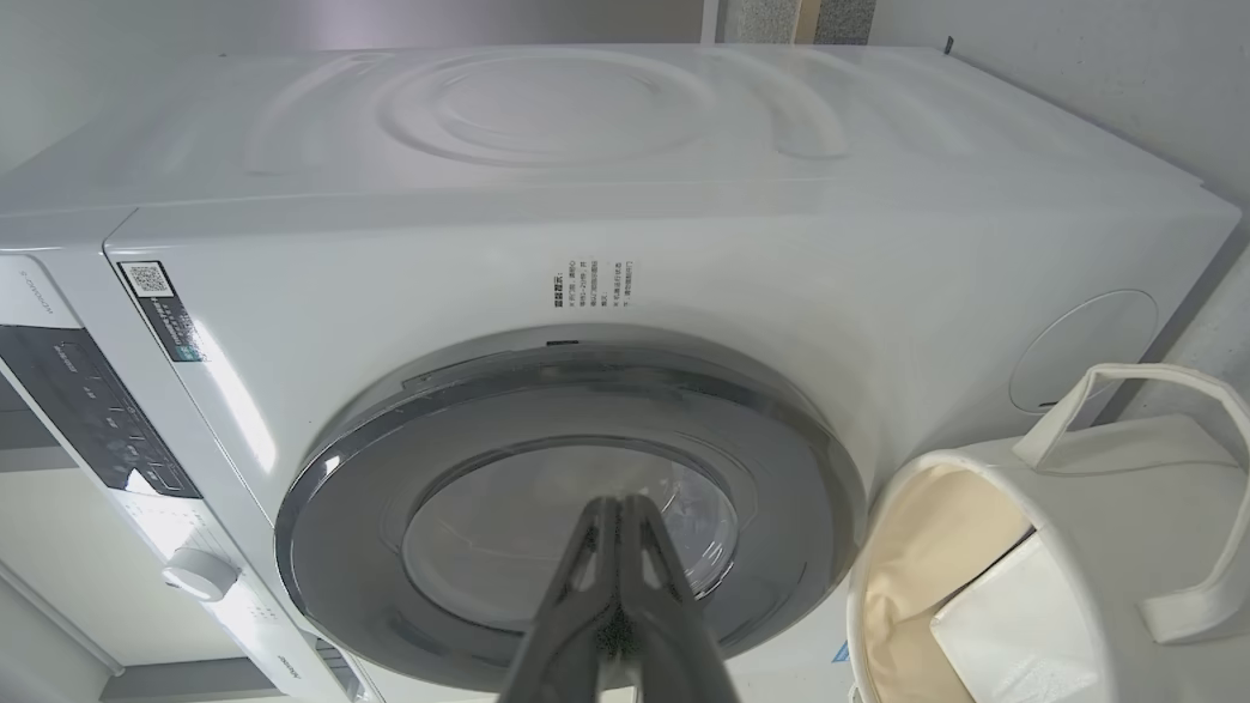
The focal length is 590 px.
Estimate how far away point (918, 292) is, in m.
0.384
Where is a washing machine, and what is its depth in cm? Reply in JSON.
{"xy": [393, 298], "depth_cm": 35.0}
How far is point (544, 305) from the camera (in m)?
0.363
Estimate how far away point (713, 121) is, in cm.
46.0
